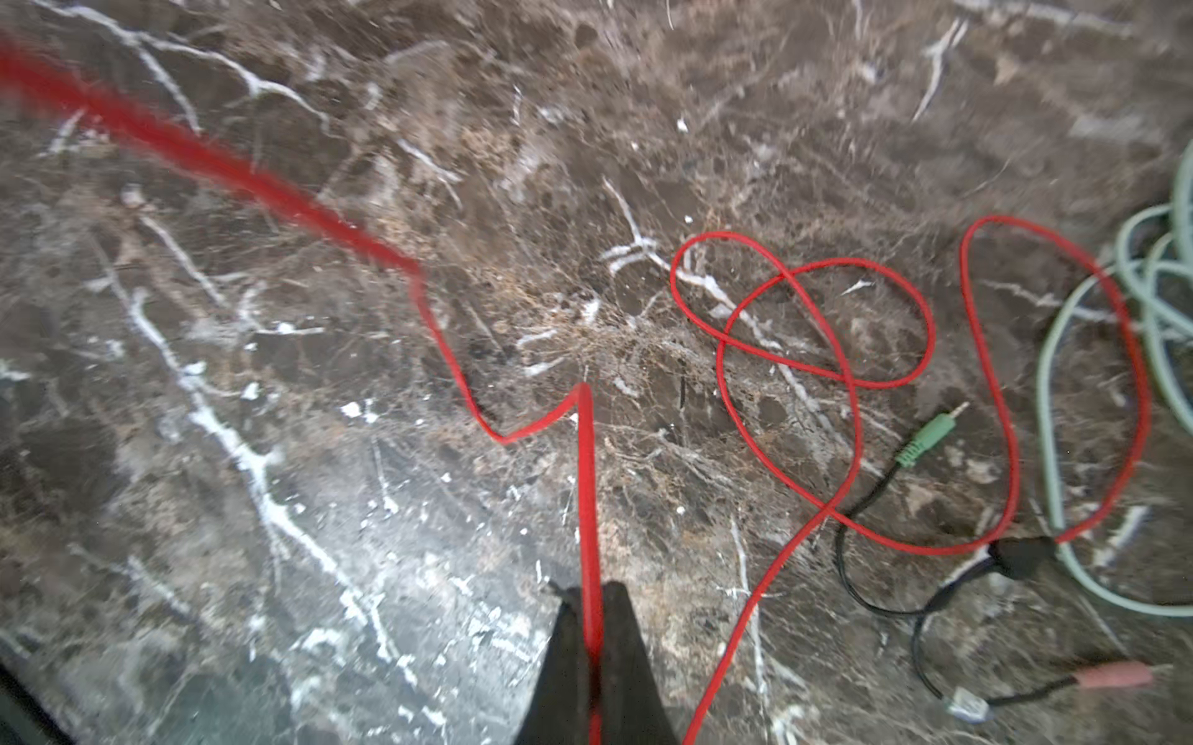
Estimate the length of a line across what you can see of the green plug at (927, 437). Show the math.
True size ≈ 4.8 cm
Edge pixels: (899, 463), (967, 401)
Size in pixels = √((967 − 899)² + (463 − 401)²) = 92 px
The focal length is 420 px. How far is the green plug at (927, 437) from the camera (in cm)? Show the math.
Distance = focal length × true size ÷ size in pixels = 420 × 4.8 ÷ 92 = 21.9 cm
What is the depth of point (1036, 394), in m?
0.224
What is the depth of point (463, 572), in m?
0.226
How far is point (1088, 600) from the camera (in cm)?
21.0
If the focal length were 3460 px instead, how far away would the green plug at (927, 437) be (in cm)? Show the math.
Distance = focal length × true size ÷ size in pixels = 3460 × 4.8 ÷ 92 = 180.5 cm
